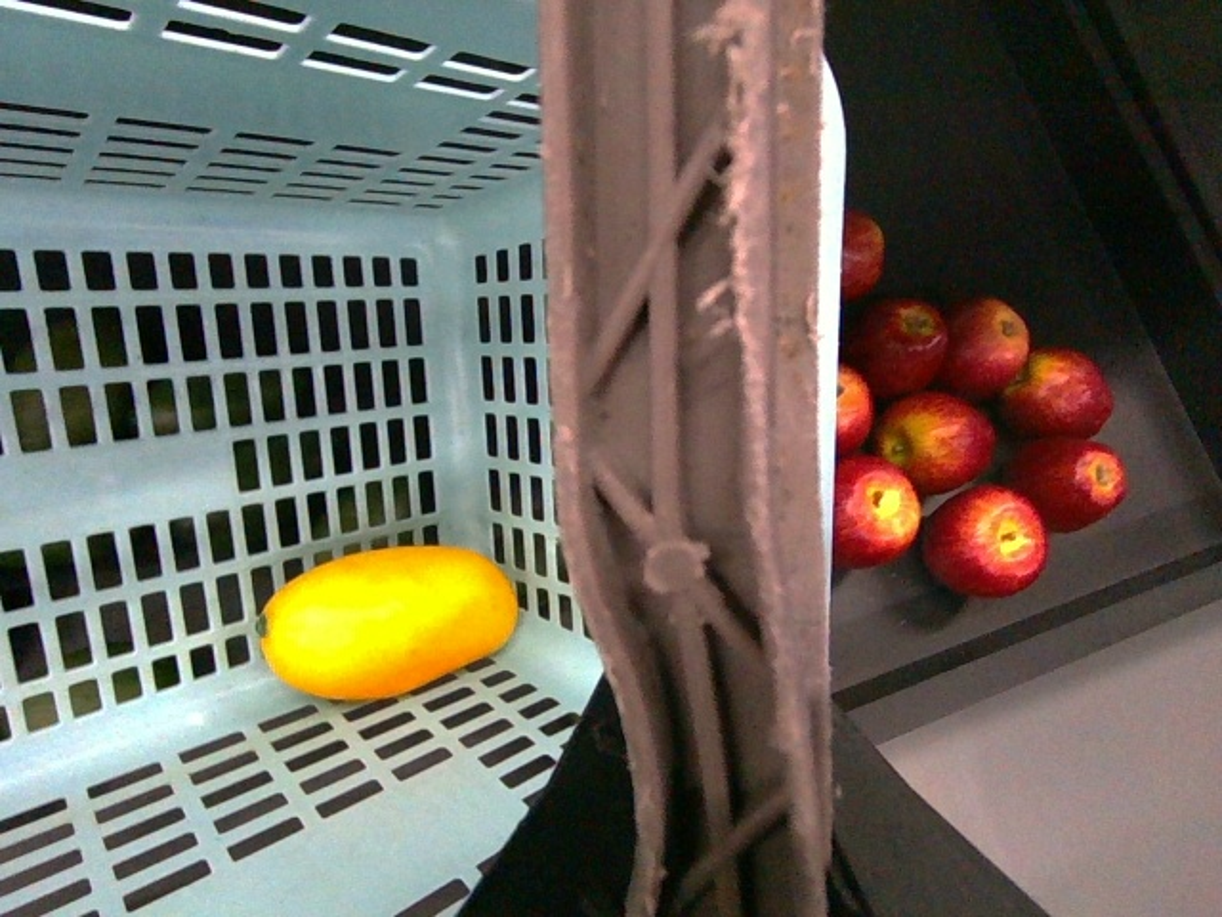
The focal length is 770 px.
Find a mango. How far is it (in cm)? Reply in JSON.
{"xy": [386, 618], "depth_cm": 29.8}
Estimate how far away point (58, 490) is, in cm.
27.3
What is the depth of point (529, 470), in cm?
33.6
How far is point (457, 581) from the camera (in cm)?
31.7
